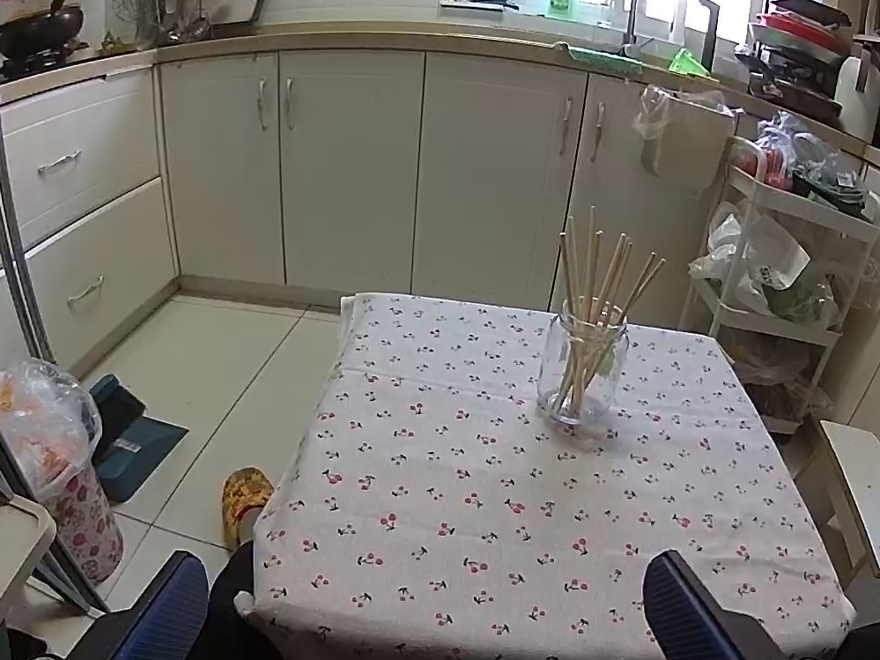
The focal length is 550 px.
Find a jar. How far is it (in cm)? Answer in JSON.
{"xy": [580, 366], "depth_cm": 52.1}
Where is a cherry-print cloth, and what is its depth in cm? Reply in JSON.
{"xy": [448, 548], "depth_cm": 42.3}
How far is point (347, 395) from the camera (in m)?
0.571
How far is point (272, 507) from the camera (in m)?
0.452
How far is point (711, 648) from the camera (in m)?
0.080
